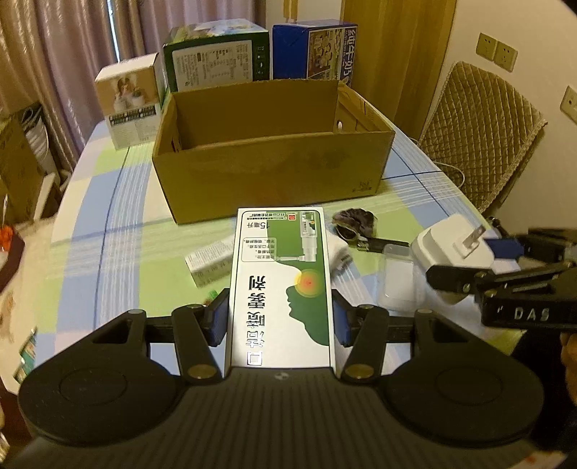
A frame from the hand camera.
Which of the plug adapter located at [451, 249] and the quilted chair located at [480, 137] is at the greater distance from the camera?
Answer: quilted chair
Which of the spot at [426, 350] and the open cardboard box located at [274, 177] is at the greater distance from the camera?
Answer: open cardboard box located at [274, 177]
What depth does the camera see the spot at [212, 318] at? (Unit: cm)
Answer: 10.8
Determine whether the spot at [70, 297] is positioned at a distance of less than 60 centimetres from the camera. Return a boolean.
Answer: True
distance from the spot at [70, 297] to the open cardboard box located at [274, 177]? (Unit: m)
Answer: 0.359
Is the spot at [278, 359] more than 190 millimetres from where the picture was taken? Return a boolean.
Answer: False
